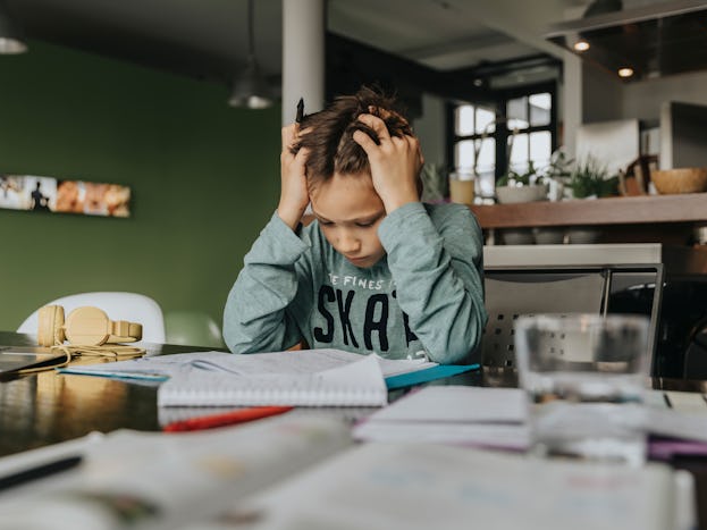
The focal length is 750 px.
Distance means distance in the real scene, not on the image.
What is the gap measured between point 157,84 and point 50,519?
6.75 meters

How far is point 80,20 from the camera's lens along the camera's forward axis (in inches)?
230

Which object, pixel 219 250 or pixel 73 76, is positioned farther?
pixel 219 250

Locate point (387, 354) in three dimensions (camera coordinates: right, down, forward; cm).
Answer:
(6, 15, 123)

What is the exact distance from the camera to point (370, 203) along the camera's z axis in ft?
3.70

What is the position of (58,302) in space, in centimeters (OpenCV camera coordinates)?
(-70, 9, 177)

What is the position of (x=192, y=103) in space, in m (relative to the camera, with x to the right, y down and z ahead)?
(-1.49, -1.49, 6.95)

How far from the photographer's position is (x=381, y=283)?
50.0 inches

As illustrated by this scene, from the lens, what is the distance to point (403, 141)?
1.16 metres

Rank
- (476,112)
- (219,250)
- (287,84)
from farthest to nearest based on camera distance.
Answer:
(476,112) > (219,250) > (287,84)

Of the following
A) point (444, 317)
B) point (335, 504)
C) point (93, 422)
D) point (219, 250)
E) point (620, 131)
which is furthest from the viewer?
point (219, 250)

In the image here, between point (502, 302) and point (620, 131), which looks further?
point (620, 131)

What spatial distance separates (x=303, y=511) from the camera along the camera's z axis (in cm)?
29

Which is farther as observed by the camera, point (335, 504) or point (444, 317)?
point (444, 317)

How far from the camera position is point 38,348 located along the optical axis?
1134 mm

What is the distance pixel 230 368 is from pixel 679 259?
2.54 m

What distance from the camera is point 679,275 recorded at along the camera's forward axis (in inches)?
116

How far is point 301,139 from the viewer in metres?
1.22

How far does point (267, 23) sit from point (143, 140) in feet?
5.01

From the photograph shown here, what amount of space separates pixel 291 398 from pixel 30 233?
18.3ft

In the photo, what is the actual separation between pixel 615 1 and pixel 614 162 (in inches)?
80.9

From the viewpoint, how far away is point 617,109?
6400 millimetres

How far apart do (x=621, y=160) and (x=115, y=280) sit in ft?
13.8
